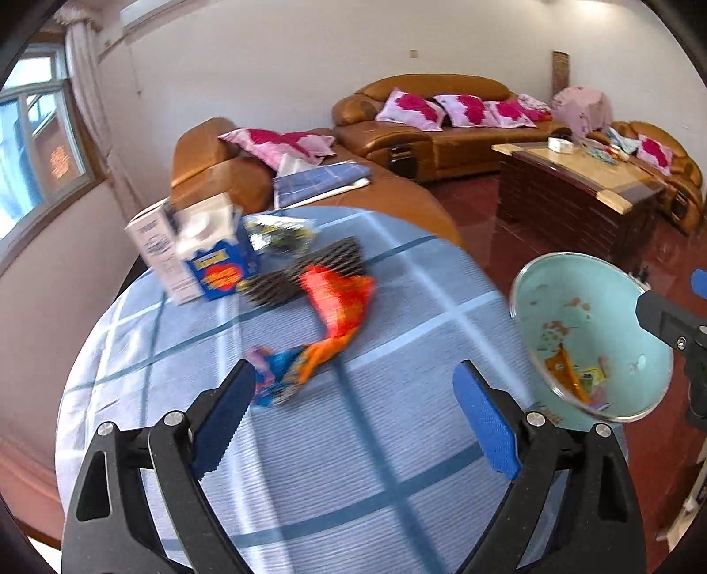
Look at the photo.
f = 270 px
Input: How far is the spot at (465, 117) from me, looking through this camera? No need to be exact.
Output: 1.75 m
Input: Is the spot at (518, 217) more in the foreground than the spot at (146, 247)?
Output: no
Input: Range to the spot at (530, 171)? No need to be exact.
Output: 1.02 m
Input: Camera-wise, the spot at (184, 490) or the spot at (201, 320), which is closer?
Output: the spot at (184, 490)
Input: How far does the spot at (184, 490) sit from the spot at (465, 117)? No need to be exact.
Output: 2.43 m
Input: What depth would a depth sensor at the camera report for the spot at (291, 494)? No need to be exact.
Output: 0.14 m
